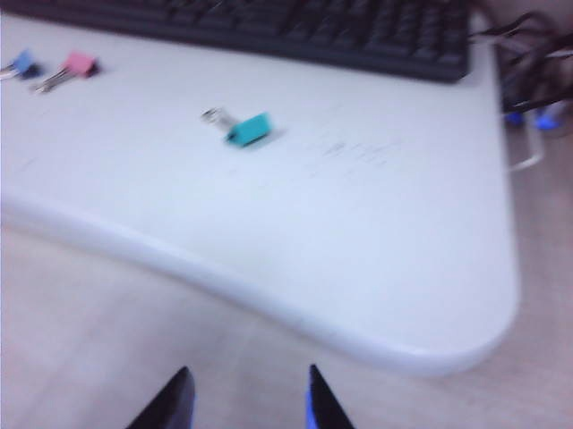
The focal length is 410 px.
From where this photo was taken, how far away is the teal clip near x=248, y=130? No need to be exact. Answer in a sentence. The teal clip near x=248, y=130 has a depth from the camera of 0.24 metres.
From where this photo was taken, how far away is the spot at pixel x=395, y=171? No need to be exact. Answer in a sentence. The spot at pixel x=395, y=171 has a depth from the camera of 0.24 metres.
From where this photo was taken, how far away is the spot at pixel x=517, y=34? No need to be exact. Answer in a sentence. The spot at pixel x=517, y=34 has a depth from the camera of 0.44 metres.
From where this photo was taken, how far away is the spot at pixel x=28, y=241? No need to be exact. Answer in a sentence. The spot at pixel x=28, y=241 has a depth from the camera of 0.26 metres.
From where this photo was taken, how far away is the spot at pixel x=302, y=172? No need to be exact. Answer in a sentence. The spot at pixel x=302, y=172 has a depth from the camera of 0.23 metres.
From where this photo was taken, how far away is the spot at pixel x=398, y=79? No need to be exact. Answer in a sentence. The spot at pixel x=398, y=79 has a depth from the camera of 0.32 metres.
